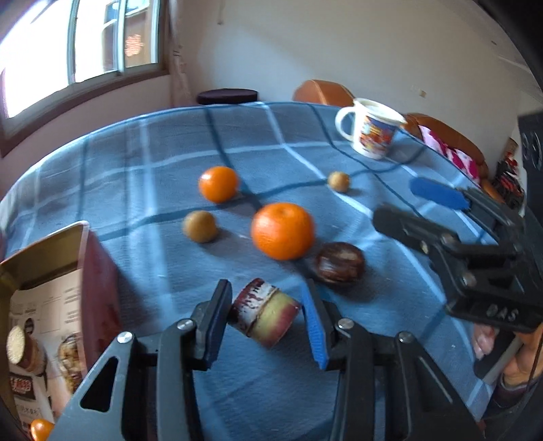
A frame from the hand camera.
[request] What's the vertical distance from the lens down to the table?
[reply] The camera is at 13.1 centimetres.
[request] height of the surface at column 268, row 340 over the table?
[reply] It's 2.4 centimetres up.
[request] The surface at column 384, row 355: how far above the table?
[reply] Its height is 5.9 centimetres.
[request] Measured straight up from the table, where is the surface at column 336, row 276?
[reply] Its height is 1.7 centimetres.
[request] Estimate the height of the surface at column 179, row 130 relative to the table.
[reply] It's 3.4 centimetres up.
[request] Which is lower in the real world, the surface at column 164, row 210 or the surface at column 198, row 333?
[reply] It's the surface at column 164, row 210.
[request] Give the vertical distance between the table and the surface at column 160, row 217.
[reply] Its height is 0.0 centimetres.
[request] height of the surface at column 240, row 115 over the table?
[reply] It's 3.9 centimetres up.
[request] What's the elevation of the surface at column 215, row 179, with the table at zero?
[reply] It's 2.2 centimetres up.
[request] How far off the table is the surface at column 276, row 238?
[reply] It's 2.3 centimetres up.
